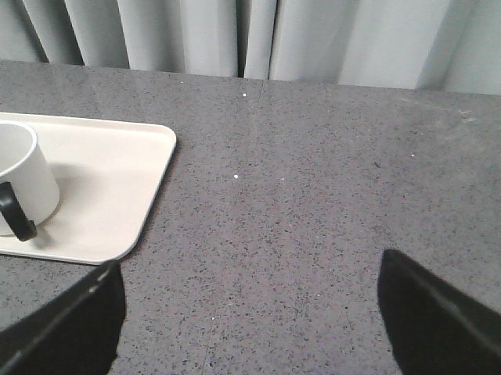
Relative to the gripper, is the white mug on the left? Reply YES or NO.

YES

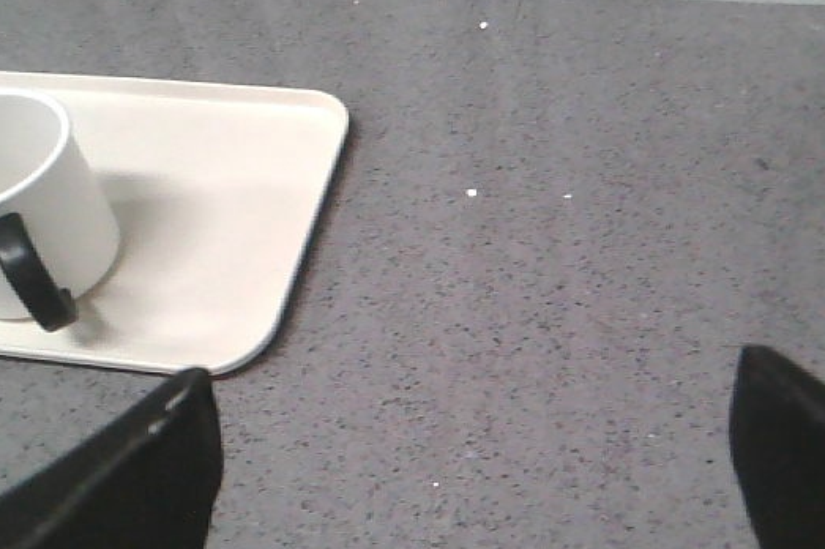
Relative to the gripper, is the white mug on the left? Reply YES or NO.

YES

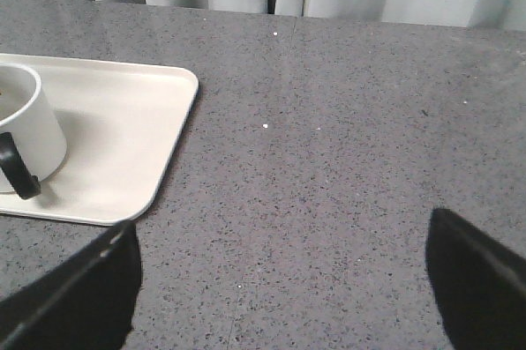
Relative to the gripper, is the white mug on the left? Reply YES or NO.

YES

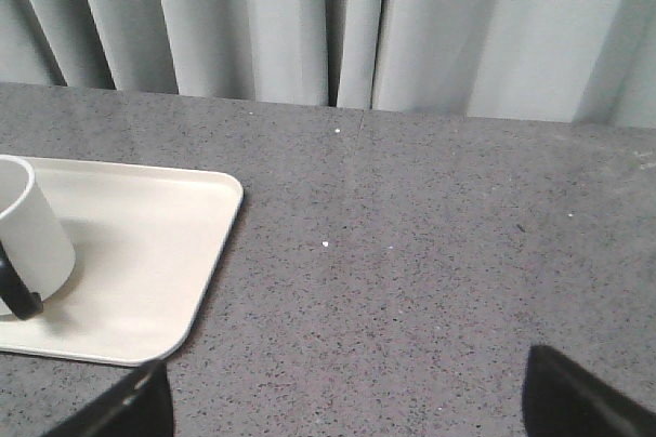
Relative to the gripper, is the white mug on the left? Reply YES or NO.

YES

